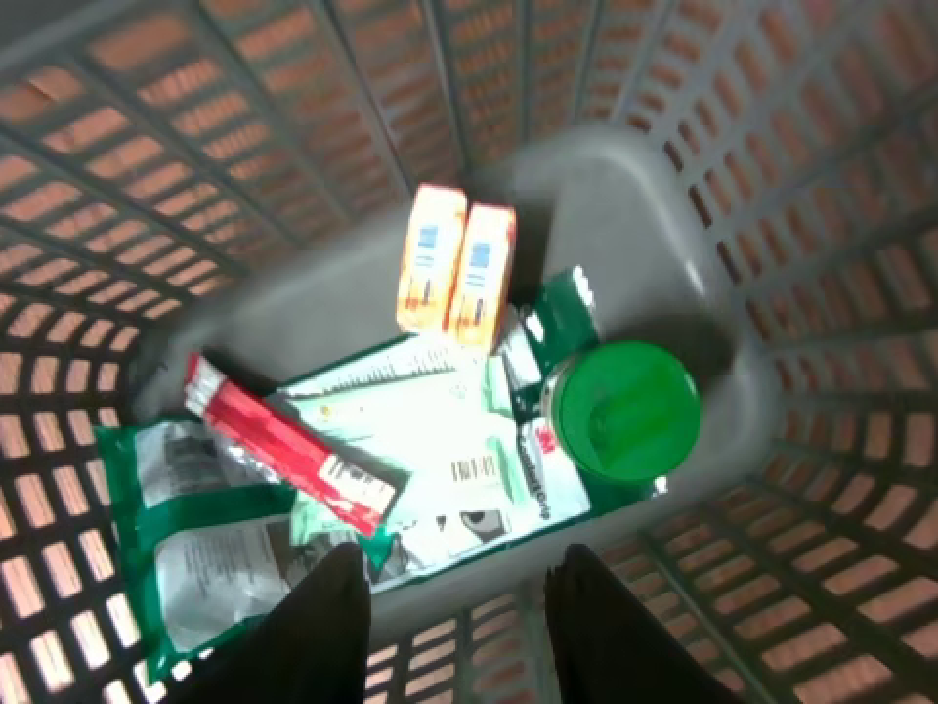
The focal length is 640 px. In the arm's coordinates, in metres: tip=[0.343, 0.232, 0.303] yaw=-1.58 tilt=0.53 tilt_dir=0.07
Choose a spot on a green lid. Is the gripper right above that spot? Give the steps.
Green lid: pixel (626, 407)
Spot straight below the gripper: (470, 450)
Gap right in the image ≈ 0.072 m
Gap up in the image ≈ 0.025 m
Image right, in the arm's axes = (cos(yaw), sin(yaw)) = (cos(-1.58), sin(-1.58)) = (-0.009, -1.000)
Image up, in the arm's axes = (-sin(yaw), cos(yaw)) = (1.000, -0.009)
Move = gap right · image right + gap up · image up = 0.072 · (-0.009, -1.000) + 0.025 · (1.000, -0.009) = (0.024, -0.072) m
Target = tip + move = (0.343, 0.232) + (0.024, -0.072) = (0.367, 0.160) m
Length of the move = √(0.024² + (-0.072)²) = 0.076 m
Lined up (within 0.02 m)? 0.076 ≥ 0.02, so no
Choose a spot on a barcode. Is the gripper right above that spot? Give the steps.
Barcode: pixel (477, 468)
Spot straight below the gripper: (470, 450)
Gap right in the image ≈ 0.004 m
Gap up in the image ≈ -0.010 m
Image right, in the arm's axes = (cos(yaw), sin(yaw)) = (cos(-1.58), sin(-1.58)) = (-0.009, -1.000)
Image up, in the arm's axes = (-sin(yaw), cos(yaw)) = (1.000, -0.009)
Move = gap right · image right + gap up · image up = 0.004 · (-0.009, -1.000) + (-0.010) · (1.000, -0.009) = (-0.010, -0.004) m
Target = tip + move = (0.343, 0.232) + (-0.010, -0.004) = (0.333, 0.228) m
Length of the move = √((-0.010)² + (-0.004)²) = 0.011 m
Lined up (within 0.02 m)? 0.011 < 0.02, so yes
